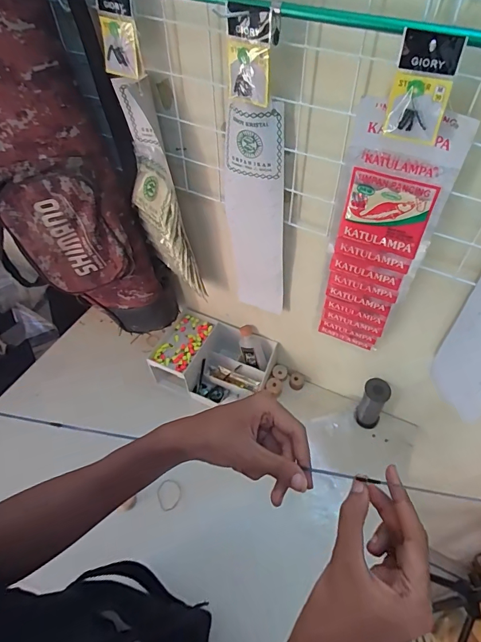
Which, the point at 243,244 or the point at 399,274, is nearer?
the point at 399,274

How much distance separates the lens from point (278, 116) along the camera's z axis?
16.60 inches

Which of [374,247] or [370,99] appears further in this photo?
[374,247]

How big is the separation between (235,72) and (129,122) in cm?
21.8

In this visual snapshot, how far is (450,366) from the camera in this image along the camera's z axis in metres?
0.539

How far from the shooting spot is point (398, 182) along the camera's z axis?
0.400 meters

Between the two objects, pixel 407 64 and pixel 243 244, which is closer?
pixel 407 64

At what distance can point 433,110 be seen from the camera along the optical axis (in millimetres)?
314

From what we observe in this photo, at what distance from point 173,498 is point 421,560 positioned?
54.2 cm

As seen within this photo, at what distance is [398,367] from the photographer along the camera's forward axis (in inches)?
27.25

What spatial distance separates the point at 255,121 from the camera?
422mm

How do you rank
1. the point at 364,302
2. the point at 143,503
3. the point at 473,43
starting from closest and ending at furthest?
the point at 473,43
the point at 364,302
the point at 143,503

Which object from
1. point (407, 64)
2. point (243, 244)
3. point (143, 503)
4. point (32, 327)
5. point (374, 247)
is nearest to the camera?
point (407, 64)

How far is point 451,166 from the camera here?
0.363 meters

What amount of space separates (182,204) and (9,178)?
0.793 ft

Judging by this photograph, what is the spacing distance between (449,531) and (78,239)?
1209 mm

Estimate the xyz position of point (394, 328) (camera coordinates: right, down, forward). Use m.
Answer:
(0.259, 0.008, 0.623)

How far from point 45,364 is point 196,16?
894 millimetres

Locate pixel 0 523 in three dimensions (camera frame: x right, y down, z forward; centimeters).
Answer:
(-21.7, 17.8, 40.9)

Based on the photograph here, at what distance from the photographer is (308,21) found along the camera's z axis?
32.3 centimetres

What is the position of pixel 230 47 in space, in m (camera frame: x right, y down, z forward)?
(-0.012, -0.290, 0.366)

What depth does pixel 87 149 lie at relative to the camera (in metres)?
0.538

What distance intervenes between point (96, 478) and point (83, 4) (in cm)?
53.9
